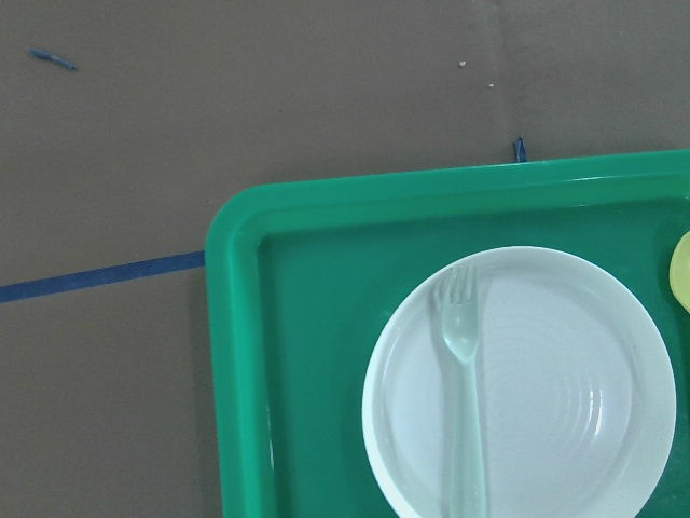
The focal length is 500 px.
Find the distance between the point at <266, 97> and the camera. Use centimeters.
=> The depth is 25.7 cm.
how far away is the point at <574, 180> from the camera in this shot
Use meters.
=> The camera is 0.250 m from the point at <574, 180>.
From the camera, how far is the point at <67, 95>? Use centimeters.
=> Its depth is about 25.2 cm.
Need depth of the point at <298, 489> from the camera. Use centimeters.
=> Looks like 24.5 cm.
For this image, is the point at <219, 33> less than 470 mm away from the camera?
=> Yes.
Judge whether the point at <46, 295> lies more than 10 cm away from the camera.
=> Yes.
